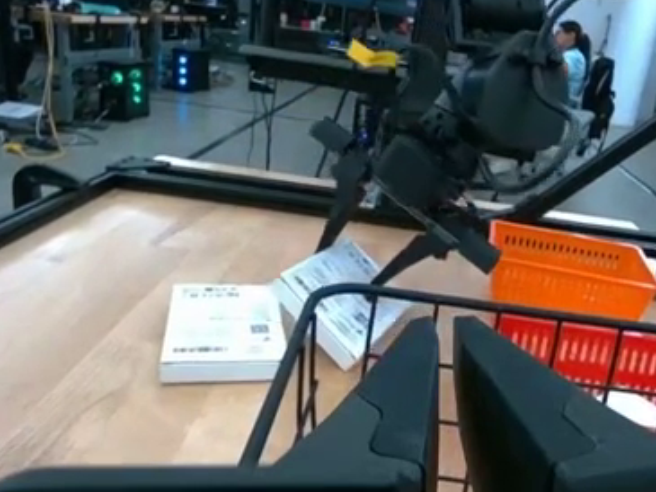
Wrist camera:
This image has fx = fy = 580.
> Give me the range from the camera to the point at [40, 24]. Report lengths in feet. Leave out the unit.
12.3
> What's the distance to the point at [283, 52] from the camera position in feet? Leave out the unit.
4.3
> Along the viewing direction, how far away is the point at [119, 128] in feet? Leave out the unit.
12.9
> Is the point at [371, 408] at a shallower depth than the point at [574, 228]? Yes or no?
Yes.
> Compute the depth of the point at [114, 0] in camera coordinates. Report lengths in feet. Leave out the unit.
13.1
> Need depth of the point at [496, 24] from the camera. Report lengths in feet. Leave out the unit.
1.5
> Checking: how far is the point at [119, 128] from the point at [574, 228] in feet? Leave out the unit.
12.2
